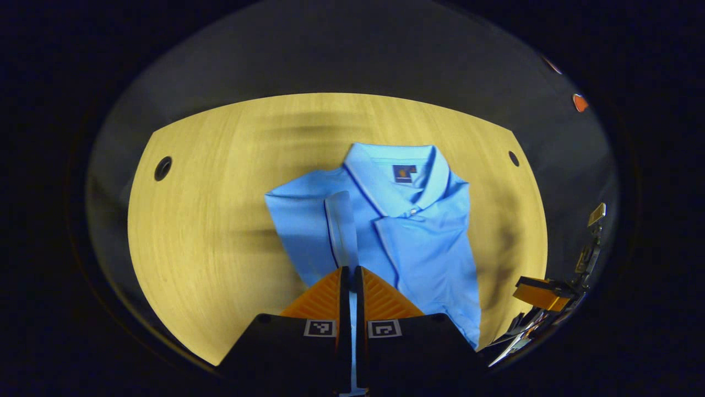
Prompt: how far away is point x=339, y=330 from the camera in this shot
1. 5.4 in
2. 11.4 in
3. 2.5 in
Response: 3

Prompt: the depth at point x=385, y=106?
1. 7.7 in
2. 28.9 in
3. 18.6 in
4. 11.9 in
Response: 4

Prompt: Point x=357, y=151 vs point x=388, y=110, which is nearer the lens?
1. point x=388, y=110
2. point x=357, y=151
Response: 2

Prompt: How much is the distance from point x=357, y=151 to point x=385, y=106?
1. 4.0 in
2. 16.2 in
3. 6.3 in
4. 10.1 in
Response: 3

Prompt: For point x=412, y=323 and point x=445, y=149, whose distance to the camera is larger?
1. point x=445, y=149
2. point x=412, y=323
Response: 1

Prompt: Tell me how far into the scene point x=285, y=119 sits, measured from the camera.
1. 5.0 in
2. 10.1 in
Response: 2

